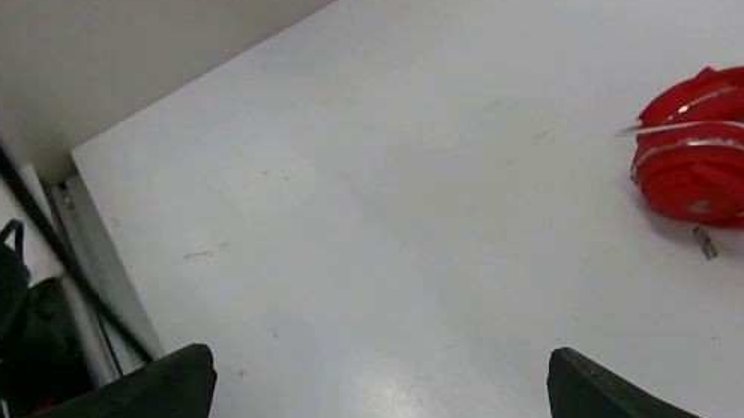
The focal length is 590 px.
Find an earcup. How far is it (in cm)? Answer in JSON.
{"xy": [741, 155], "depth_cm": 39.0}
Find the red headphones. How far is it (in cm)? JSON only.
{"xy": [702, 173], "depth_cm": 39.7}
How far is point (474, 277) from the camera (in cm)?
46.1
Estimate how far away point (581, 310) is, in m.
0.427
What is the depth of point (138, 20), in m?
0.630
